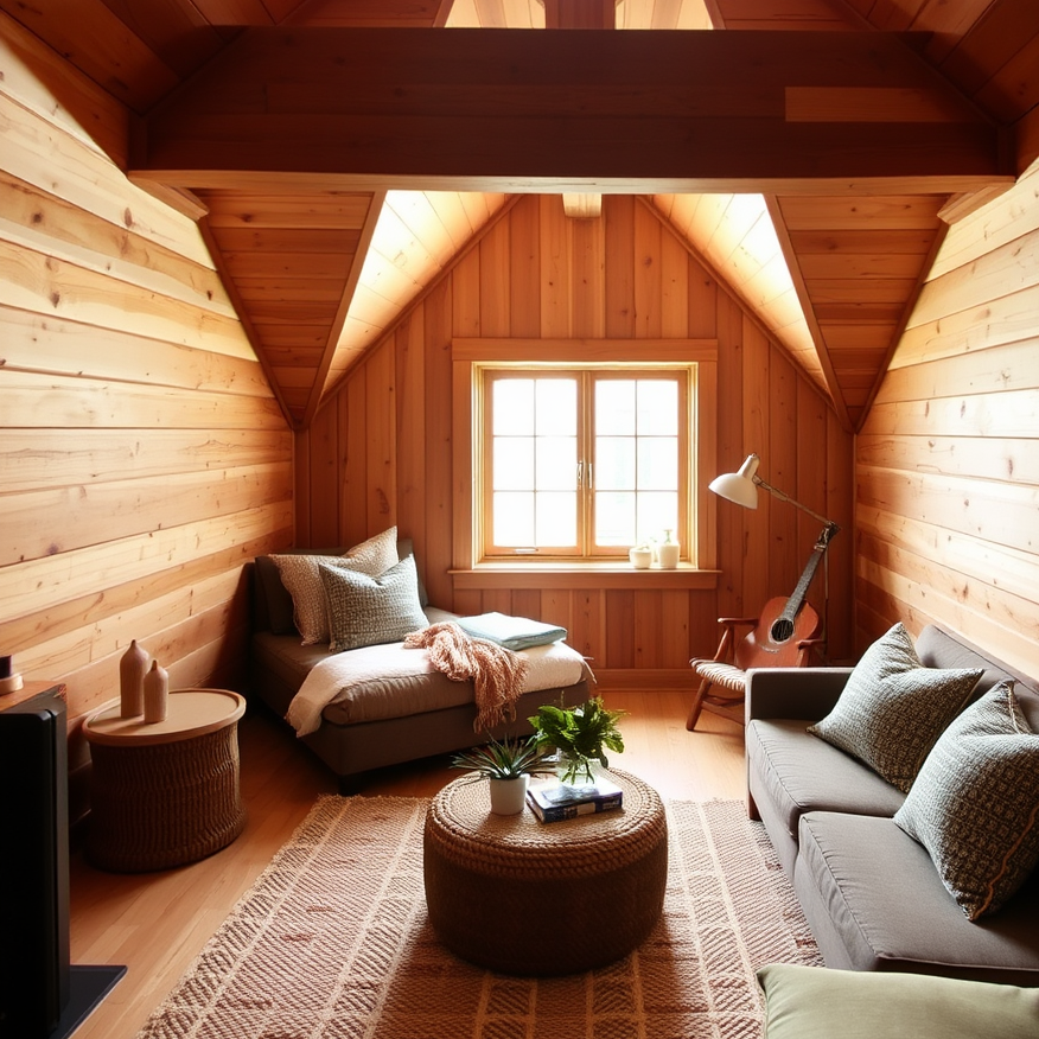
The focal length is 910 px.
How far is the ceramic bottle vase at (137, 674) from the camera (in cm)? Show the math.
Opposite edges: (135, 639), (121, 719)
True size ≈ 25.7 cm
Apparent size = √((135 - 121)² + (719 - 639)²) = 81 px
Distance = focal length · true size / apparent size = 910 · 25.7 / 81 = 288.7 cm
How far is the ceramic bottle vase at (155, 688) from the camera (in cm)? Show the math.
Opposite edges: (155, 660), (155, 724)
True size ≈ 20.4 cm
Apparent size = 724 - 660 = 64 px
Distance = focal length · true size / apparent size = 910 · 20.4 / 64 = 290.1 cm
